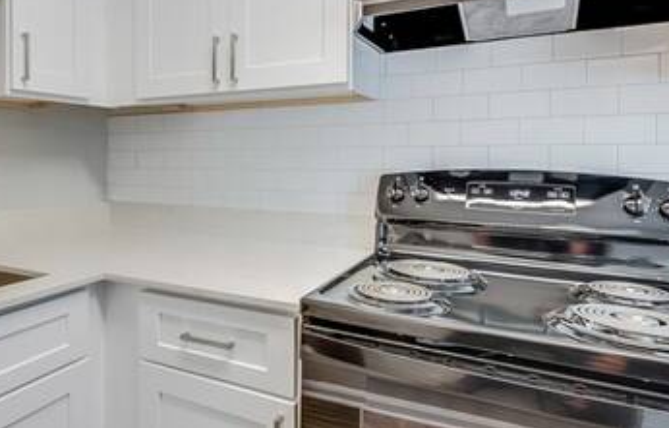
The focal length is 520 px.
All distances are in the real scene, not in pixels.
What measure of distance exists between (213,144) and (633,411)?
1.52 metres

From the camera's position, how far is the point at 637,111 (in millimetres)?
1556

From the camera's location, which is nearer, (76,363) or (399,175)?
(76,363)

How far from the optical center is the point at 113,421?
4.80 ft

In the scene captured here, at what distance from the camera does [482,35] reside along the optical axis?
5.25 ft

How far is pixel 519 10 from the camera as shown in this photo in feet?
4.68

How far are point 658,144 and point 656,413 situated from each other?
0.82 m

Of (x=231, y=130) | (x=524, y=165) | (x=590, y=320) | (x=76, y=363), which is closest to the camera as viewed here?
(x=590, y=320)

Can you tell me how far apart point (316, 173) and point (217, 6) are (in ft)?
2.21

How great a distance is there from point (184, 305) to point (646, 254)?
1.18 m

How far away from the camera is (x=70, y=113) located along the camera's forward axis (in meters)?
2.01

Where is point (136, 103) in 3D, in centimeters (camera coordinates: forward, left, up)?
(176, 73, 40)

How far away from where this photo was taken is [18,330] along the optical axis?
1186mm

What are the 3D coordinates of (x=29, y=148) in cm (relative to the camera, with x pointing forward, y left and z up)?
(184, 120, 25)

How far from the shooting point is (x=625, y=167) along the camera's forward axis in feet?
5.17

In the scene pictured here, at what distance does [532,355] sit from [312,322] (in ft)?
1.42

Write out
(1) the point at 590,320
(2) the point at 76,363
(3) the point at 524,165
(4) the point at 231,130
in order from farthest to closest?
(4) the point at 231,130
(3) the point at 524,165
(2) the point at 76,363
(1) the point at 590,320

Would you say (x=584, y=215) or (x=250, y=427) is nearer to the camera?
(x=250, y=427)

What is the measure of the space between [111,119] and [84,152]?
0.21 meters

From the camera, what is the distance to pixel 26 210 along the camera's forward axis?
72.6 inches

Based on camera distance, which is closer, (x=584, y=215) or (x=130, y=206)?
(x=584, y=215)

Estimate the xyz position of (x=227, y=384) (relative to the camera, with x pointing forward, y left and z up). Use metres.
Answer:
(1.31, 0.28, -0.42)

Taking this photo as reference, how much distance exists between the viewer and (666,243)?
149 cm
